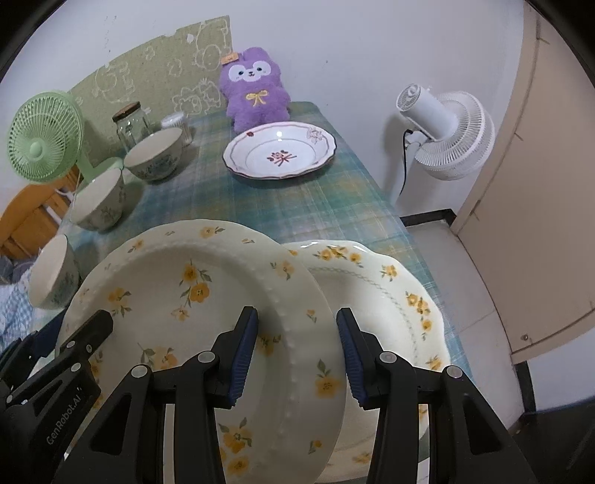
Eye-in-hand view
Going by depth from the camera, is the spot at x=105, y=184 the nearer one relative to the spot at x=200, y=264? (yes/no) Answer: no
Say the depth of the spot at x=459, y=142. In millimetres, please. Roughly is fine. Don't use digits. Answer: four hundred five millimetres
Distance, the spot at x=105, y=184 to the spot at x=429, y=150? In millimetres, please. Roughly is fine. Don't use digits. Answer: seven hundred fifty-one millimetres
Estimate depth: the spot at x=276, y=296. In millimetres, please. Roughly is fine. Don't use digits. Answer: one hundred sixteen millimetres
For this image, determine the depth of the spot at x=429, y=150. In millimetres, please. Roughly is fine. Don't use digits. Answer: four hundred ninety-eight millimetres
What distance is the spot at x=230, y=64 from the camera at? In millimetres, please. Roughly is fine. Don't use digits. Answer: three hundred forty-eight millimetres
